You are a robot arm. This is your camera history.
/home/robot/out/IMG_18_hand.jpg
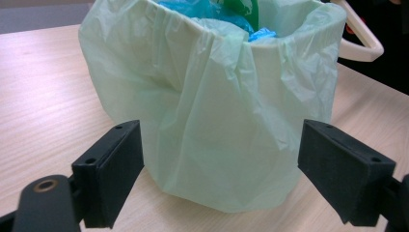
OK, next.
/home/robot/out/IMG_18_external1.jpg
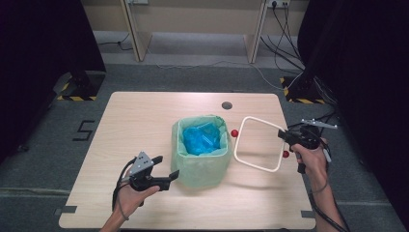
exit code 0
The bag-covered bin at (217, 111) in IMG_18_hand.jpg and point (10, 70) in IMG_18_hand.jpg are 32.8 cm apart.
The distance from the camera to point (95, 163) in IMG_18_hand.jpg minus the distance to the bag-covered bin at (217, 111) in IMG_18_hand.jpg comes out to -4.8 cm.
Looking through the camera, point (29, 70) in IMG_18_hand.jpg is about 29.3 cm away.
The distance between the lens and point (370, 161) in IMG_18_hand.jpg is 6.3 cm.
